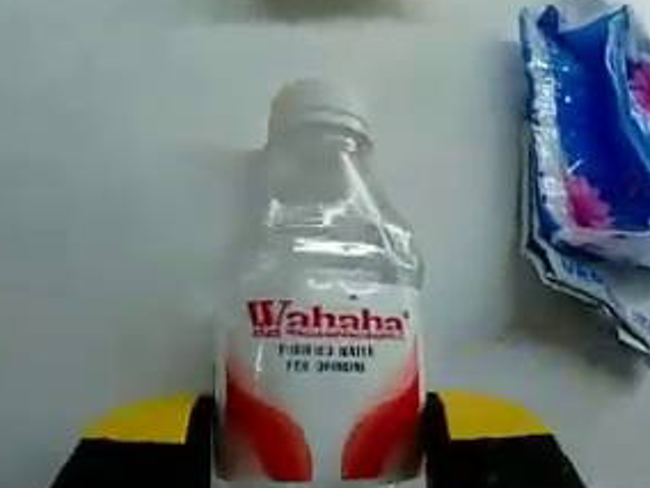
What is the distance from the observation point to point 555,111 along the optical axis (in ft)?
0.65

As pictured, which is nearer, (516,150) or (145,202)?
(145,202)

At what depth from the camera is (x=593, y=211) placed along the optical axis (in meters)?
0.19

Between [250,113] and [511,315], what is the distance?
13.2 centimetres

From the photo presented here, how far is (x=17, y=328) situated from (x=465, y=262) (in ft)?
0.55

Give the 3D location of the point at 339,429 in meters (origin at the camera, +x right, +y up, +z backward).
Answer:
(0.003, -0.040, -0.098)

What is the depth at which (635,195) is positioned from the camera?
181 mm

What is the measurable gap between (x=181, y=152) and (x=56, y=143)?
48mm

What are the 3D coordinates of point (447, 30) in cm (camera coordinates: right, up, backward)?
(6.3, 10.6, -22.2)

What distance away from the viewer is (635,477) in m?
0.18

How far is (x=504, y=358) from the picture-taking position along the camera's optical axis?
0.590 feet

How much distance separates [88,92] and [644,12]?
0.41 metres

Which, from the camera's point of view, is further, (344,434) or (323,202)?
(323,202)

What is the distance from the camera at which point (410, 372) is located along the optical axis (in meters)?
0.11

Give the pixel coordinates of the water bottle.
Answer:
(316, 418)

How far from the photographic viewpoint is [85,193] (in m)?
0.15

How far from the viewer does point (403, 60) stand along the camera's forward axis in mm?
207

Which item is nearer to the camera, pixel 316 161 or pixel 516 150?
pixel 316 161
